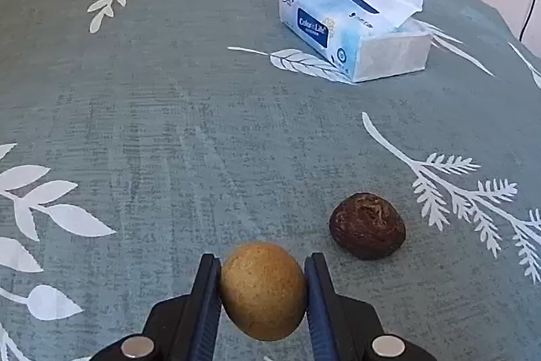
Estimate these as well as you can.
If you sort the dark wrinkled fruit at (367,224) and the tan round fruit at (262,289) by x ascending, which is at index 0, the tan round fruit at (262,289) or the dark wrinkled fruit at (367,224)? the tan round fruit
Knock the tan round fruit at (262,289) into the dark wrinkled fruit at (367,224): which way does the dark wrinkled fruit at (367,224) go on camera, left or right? right
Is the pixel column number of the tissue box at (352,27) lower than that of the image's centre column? no
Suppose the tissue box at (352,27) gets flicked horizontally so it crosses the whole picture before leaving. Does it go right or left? left
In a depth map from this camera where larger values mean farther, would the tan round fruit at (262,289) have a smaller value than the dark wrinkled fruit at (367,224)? yes
